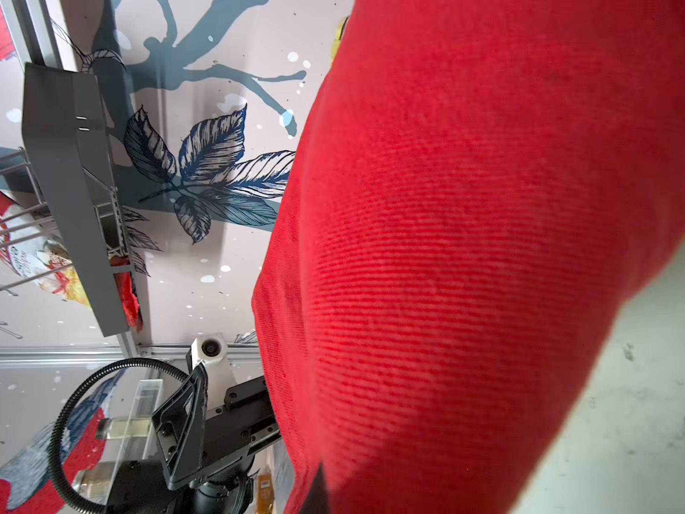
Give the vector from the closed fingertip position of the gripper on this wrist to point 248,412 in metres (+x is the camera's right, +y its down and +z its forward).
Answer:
(-0.110, 0.108, 0.232)

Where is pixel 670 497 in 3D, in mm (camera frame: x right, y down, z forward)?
(153, 105, 121)

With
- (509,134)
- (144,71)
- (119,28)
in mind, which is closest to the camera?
(509,134)

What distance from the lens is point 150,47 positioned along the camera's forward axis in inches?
15.88

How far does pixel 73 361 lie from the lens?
885 millimetres

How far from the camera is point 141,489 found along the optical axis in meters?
0.307

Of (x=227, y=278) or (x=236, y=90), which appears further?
(x=227, y=278)

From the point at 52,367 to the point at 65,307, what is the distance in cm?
23.4

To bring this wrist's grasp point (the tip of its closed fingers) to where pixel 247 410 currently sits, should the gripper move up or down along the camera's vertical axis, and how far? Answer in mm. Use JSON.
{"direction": "down", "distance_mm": 107}

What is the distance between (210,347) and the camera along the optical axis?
0.377m

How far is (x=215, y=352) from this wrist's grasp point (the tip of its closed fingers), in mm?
328

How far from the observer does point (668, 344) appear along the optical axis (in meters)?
0.126

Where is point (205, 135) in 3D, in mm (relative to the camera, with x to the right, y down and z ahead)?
(-222, -186, 499)

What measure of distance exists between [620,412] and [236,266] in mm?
729

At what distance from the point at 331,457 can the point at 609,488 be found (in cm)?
18.1

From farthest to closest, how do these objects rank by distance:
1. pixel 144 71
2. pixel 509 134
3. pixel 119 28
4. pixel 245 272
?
pixel 245 272, pixel 144 71, pixel 119 28, pixel 509 134

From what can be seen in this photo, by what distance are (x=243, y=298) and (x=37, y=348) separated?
551mm

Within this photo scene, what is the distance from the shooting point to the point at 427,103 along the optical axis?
0.067 m

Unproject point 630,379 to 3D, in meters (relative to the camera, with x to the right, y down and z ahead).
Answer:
(0.153, 0.061, 0.138)

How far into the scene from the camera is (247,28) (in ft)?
1.293

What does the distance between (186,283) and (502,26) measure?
0.833 meters

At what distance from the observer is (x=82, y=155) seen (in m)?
0.327

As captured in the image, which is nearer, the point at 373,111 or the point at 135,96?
the point at 373,111

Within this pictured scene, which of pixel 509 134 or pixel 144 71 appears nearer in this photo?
pixel 509 134

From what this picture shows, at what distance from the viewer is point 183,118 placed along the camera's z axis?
0.474m

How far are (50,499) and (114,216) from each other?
0.760 meters

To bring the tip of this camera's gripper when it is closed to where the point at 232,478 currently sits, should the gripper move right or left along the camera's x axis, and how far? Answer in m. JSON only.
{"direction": "left", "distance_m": 0.123}
